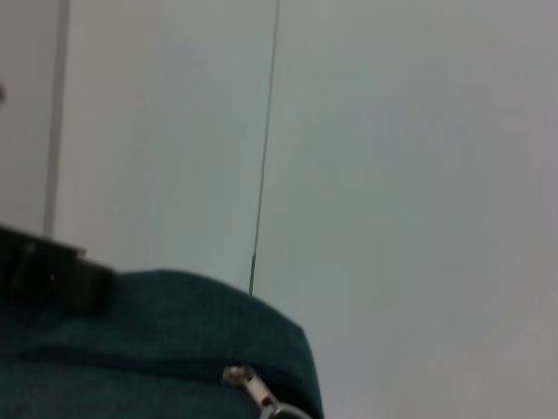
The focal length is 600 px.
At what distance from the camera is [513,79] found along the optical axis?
42.1 cm

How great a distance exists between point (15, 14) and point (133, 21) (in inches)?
14.11

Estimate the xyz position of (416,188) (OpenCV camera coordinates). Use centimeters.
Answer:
(11.1, -1.7, 48.4)

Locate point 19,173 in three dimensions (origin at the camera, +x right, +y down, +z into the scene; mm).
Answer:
(-513, -71, 1192)

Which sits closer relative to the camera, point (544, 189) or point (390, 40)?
point (544, 189)

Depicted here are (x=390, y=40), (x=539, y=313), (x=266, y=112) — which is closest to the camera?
(x=539, y=313)

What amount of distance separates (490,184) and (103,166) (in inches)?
28.41

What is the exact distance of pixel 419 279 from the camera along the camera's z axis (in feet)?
1.569

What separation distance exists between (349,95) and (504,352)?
0.843 feet

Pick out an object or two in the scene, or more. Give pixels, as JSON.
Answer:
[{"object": "zipper slider", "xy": [240, 378]}]

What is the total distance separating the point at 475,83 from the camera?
444 mm

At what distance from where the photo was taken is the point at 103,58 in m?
1.002

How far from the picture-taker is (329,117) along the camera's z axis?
565mm

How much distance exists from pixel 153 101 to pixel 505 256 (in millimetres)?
580

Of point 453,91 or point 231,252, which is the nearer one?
point 453,91

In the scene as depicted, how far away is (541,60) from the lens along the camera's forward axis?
0.405 m

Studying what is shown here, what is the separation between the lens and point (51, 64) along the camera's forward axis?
118.1 cm

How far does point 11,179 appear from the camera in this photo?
1.186 m
